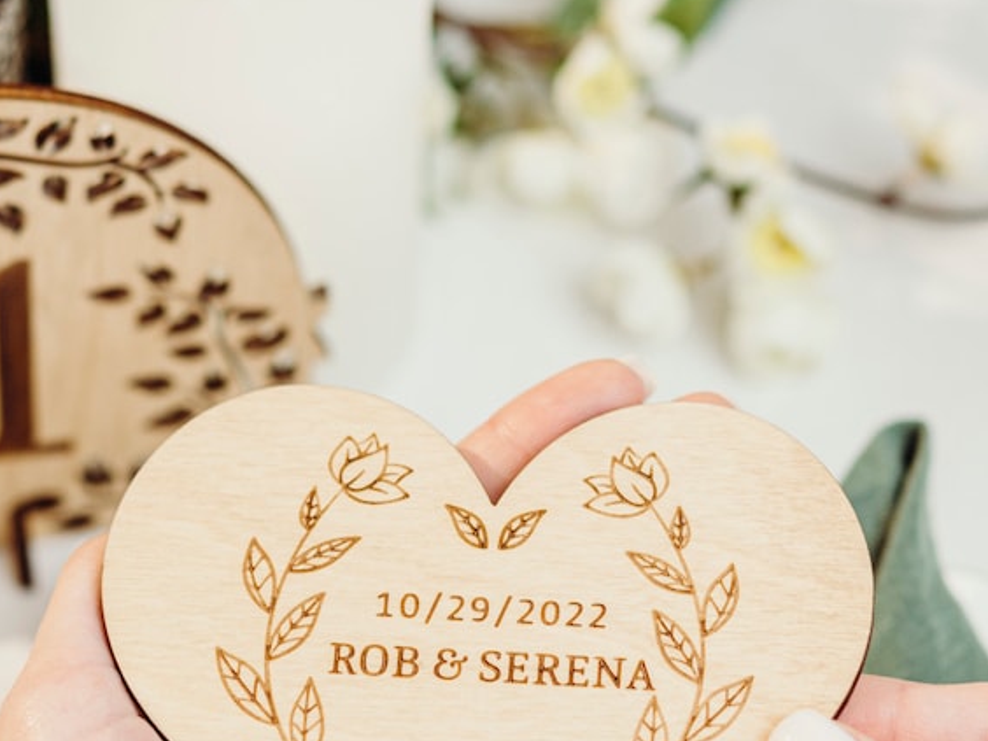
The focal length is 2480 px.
- Tell me the distance from the viewpoint to the engraved heart coaster located at (482, 638).
- 36.9 centimetres.
